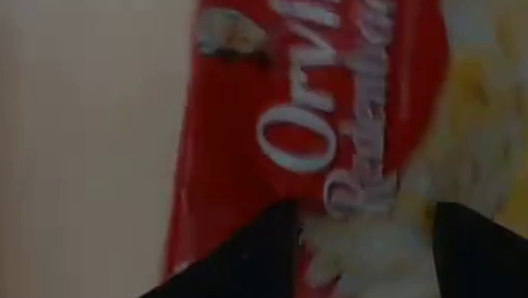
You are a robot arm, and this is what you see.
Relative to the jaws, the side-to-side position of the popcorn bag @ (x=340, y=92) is eight millimetres to the left.
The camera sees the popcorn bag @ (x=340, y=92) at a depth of ninety-six millimetres.
